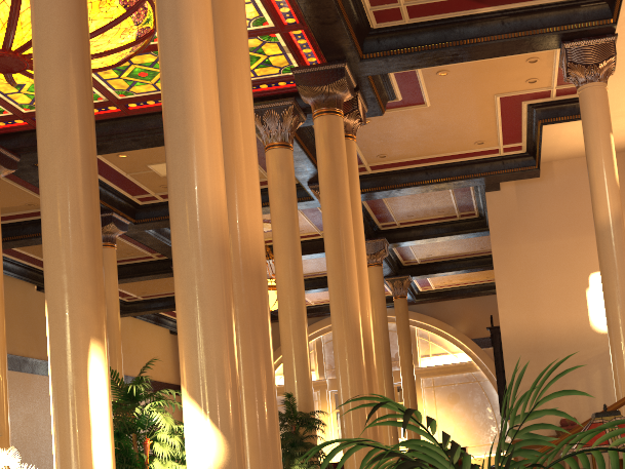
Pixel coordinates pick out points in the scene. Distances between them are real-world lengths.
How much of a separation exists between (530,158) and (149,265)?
9197 millimetres

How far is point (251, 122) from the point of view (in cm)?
685

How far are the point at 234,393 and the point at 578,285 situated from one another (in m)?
11.3

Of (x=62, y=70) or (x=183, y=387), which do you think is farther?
(x=62, y=70)

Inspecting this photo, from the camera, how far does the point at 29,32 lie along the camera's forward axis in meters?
9.44

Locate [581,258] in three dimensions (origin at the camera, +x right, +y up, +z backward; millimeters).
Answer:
(4812, -383, -15647)

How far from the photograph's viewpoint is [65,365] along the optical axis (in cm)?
569

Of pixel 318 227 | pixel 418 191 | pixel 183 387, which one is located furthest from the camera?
pixel 318 227

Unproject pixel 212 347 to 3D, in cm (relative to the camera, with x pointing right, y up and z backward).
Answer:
(-59, -69, -552)

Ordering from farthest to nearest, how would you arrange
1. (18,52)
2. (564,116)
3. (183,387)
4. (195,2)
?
(564,116) → (18,52) → (195,2) → (183,387)

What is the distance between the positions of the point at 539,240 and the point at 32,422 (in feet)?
37.7

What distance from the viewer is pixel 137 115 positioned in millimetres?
12728

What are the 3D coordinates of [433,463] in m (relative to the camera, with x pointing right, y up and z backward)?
(0.28, -0.52, -1.98)

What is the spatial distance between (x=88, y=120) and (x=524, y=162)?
10.4 m

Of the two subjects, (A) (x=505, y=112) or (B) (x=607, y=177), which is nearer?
(B) (x=607, y=177)

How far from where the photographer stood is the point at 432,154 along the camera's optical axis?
15.1 meters

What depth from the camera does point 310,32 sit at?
10.3m

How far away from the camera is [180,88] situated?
5942 mm

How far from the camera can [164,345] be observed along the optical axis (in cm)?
2777

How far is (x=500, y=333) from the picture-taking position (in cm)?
1569

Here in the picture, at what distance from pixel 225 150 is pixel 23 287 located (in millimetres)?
15119

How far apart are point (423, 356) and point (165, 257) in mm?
9788

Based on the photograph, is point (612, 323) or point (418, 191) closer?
point (612, 323)
